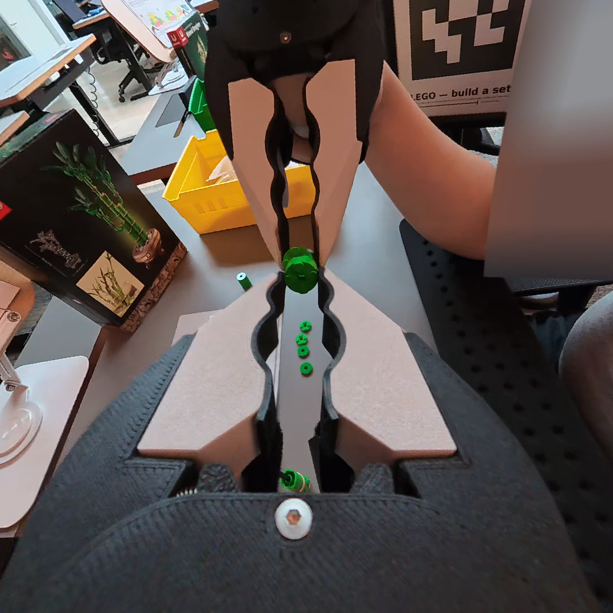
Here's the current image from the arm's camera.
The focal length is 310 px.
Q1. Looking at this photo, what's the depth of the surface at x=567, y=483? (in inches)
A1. Around 10.2 in

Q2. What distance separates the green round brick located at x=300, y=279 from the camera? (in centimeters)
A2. Around 14.5 cm

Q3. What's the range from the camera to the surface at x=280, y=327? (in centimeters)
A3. Around 43.9 cm

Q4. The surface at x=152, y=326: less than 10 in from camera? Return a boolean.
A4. False

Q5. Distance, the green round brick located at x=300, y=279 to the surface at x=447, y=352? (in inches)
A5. Around 10.3 in

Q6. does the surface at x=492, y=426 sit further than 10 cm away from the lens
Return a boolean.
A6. False

